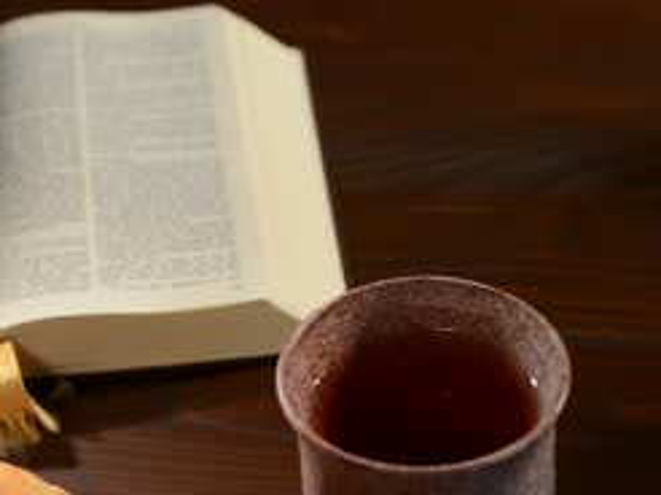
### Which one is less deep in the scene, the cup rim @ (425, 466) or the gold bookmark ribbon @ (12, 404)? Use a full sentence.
Comparing the cup rim @ (425, 466) and the gold bookmark ribbon @ (12, 404), the smaller distance from the camera belongs to the cup rim.

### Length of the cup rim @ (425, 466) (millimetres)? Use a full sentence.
The longest measurement of the cup rim @ (425, 466) is around 79 mm.

